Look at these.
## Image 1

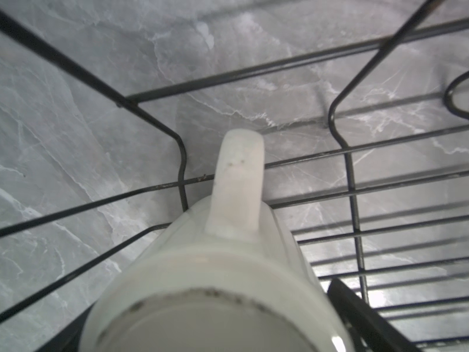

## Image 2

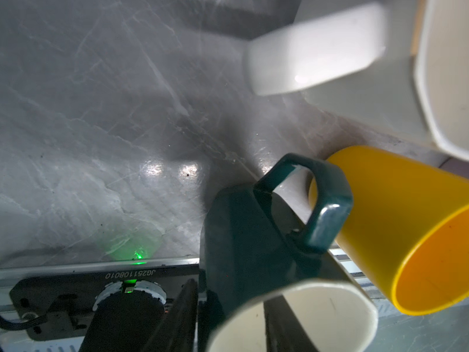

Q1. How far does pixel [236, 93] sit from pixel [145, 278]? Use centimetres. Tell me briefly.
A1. The estimated distance from pixel [236, 93] to pixel [145, 278] is 17.5 cm.

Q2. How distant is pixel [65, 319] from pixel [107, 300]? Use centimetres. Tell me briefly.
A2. Between pixel [107, 300] and pixel [65, 319], the distance is 4.7 cm.

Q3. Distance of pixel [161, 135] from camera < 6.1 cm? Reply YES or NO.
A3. NO

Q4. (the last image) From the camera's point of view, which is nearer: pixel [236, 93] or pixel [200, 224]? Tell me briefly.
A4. Comparing pixel [236, 93] with pixel [200, 224], the nearer to the camera is pixel [236, 93].

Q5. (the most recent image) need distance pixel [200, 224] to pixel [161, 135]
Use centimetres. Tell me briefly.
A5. The vector from pixel [200, 224] to pixel [161, 135] has a length of 8.3 cm.

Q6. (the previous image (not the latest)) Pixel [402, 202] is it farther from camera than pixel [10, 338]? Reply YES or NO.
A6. NO

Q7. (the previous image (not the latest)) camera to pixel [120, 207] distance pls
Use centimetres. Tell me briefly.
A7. Pixel [120, 207] appears at a camera distance of 15.4 cm.

